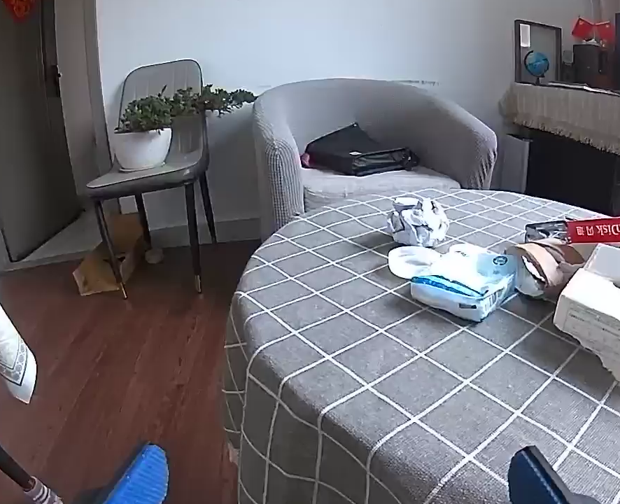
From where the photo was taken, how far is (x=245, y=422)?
240mm

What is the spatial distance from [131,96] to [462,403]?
1.760 metres

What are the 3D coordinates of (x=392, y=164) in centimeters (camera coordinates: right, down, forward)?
(26.3, -29.0, 137.6)

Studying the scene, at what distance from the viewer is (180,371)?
105.8 centimetres

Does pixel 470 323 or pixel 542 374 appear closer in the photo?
pixel 542 374

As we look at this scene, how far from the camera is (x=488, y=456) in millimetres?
155

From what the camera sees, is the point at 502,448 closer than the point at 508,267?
Yes

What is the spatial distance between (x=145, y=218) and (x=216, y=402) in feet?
3.538

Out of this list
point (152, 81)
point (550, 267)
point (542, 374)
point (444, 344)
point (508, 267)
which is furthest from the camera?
point (152, 81)

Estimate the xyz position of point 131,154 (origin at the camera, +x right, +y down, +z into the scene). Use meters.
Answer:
(-0.625, -0.362, 1.405)

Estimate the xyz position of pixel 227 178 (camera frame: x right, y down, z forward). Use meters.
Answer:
(-0.344, -0.316, 1.777)

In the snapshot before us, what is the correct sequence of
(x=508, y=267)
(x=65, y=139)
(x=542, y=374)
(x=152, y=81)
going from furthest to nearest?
(x=65, y=139), (x=152, y=81), (x=508, y=267), (x=542, y=374)

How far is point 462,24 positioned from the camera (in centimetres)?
156.7

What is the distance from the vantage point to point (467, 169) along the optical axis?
4.055ft

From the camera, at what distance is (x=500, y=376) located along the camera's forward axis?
0.668 feet

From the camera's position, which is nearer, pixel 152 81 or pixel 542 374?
pixel 542 374

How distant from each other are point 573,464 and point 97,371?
1198 millimetres

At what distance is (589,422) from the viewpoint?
16.3 cm

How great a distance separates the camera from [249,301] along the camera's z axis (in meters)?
0.293

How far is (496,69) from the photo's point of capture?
163.7 centimetres

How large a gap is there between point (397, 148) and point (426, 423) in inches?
57.30

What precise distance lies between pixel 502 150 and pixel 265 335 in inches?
68.45

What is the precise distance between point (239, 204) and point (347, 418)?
1.695m
